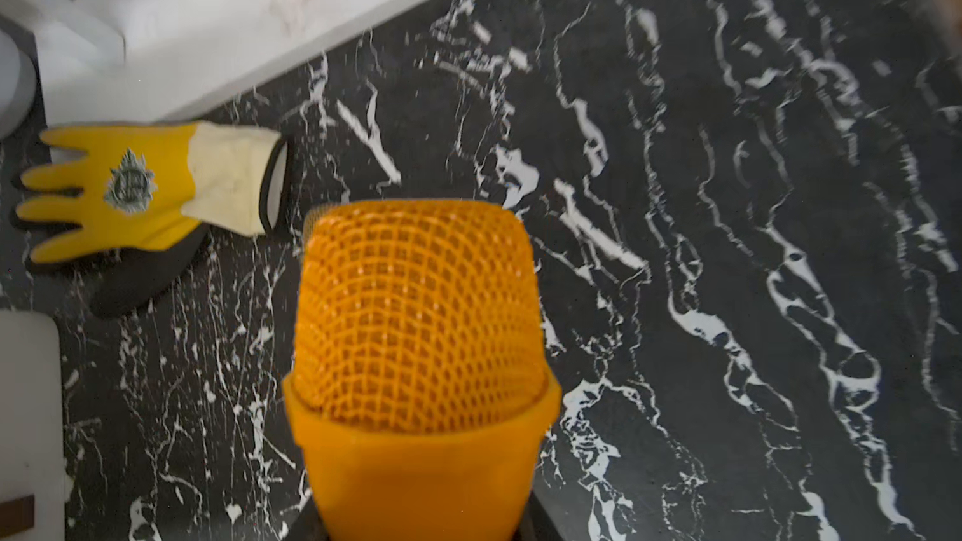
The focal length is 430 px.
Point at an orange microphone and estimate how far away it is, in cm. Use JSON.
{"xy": [423, 391], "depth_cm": 6.8}
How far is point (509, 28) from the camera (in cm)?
31.0
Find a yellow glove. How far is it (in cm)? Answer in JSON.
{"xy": [160, 180], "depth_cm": 31.9}
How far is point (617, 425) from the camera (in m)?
0.251
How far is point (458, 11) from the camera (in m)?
0.322
